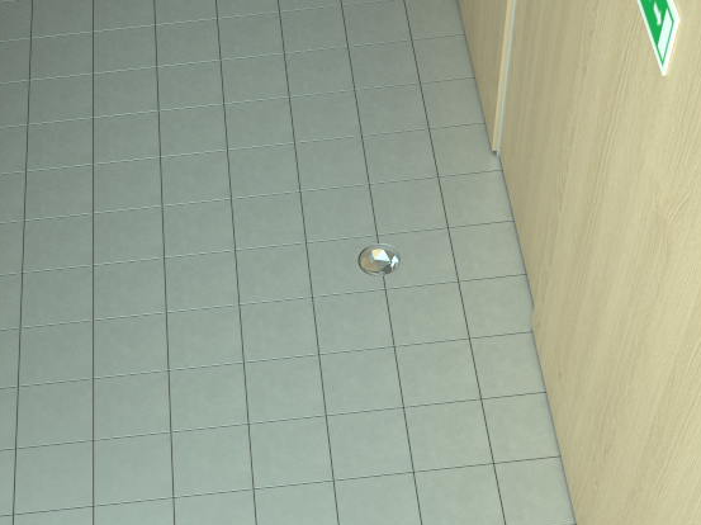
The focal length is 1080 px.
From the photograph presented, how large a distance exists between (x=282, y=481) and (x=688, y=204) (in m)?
2.04

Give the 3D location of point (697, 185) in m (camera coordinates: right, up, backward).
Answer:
(0.83, 0.17, -2.82)

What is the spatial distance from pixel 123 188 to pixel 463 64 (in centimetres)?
180

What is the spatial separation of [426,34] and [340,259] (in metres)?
1.55

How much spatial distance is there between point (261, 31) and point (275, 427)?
98.0 inches

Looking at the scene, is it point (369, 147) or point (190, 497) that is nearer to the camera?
point (190, 497)

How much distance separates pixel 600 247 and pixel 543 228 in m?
0.96

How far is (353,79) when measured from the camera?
5961mm

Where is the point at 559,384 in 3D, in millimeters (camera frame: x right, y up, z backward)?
(816, -458, -4310)

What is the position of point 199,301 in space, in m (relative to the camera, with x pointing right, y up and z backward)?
(-0.67, -0.17, -4.98)

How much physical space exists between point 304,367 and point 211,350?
0.42m

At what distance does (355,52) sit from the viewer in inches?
240

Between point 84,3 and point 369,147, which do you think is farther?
point 84,3

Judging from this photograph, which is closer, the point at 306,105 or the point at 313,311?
the point at 313,311

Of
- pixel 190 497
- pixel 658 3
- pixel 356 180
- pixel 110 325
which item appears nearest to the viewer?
pixel 658 3

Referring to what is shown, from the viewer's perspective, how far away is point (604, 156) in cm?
363

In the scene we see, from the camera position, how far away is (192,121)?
5.79 metres

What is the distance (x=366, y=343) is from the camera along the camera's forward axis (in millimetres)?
4781

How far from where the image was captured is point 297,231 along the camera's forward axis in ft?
17.2

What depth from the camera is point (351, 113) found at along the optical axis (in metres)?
5.79

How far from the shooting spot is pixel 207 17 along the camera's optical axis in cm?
633

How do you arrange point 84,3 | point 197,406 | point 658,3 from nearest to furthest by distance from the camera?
1. point 658,3
2. point 197,406
3. point 84,3

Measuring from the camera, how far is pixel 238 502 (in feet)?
13.9
